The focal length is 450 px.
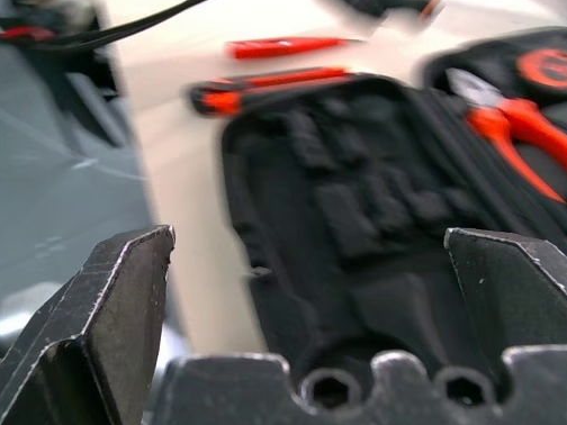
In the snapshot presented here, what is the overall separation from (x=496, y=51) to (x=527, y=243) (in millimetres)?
315

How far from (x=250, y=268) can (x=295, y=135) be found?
0.366 ft

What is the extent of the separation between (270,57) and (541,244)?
0.380 meters

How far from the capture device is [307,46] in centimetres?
41.0

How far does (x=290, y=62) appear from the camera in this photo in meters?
0.412

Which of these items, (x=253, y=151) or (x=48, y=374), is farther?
(x=253, y=151)

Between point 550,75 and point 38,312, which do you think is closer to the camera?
point 38,312

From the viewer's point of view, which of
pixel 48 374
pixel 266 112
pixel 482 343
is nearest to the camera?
pixel 48 374

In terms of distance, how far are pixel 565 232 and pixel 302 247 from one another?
14.1 centimetres

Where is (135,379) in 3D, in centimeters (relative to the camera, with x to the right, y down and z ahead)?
(-2.4, 2.7, 7.1)

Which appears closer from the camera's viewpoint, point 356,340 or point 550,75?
point 356,340

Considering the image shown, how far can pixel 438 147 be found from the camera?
282 mm

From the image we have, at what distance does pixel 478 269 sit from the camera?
0.089 meters

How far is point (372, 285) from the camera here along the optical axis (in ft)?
0.754

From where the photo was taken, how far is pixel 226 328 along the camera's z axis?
24.8 centimetres

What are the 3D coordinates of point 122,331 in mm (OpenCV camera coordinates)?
(-25, 18, 68)

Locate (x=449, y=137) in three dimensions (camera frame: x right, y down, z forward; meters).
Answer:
(0.104, -0.047, 0.281)

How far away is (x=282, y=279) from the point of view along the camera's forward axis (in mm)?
235

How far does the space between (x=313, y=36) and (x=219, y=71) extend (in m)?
0.098

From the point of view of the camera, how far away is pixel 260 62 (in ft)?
1.372

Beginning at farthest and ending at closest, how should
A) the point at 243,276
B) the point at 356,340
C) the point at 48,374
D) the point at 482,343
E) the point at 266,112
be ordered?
the point at 266,112, the point at 243,276, the point at 356,340, the point at 482,343, the point at 48,374

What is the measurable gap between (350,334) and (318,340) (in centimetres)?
1.6

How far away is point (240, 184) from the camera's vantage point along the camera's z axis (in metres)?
0.281
